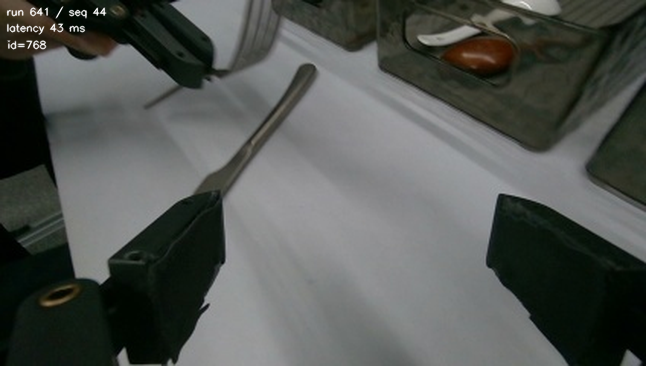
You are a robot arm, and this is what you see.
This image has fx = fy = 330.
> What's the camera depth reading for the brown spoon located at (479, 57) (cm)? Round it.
24
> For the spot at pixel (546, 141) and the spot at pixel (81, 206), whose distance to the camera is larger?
spot at pixel (81, 206)
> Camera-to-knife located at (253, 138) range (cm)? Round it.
24
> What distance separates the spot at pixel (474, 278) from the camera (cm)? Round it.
16
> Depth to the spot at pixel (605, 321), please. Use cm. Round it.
6
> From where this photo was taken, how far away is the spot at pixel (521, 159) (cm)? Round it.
20
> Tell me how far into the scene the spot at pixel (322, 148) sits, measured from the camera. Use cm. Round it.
23
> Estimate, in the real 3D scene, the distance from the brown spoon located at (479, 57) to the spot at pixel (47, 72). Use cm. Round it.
44
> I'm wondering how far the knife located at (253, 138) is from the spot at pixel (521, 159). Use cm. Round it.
18
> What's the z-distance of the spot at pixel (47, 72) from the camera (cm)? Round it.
37
